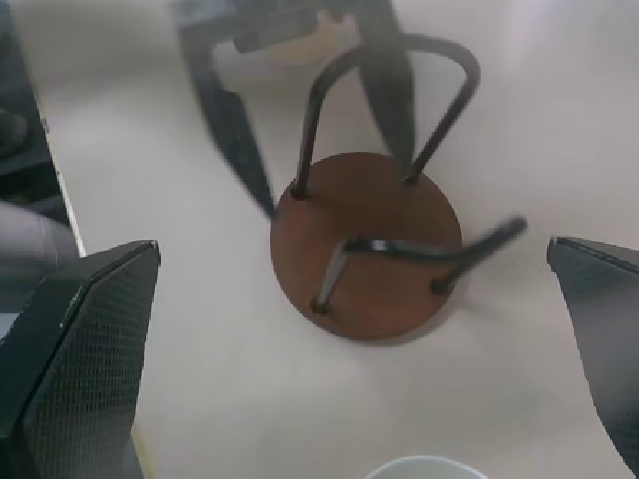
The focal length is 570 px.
Which of these is closer to the viewer: point (3, 347) or point (407, 197)? point (3, 347)
Which of these is closer to the viewer: point (638, 419) or point (425, 243)? point (638, 419)
Which of these is closer to the viewer: point (332, 362) or point (122, 293)? point (122, 293)
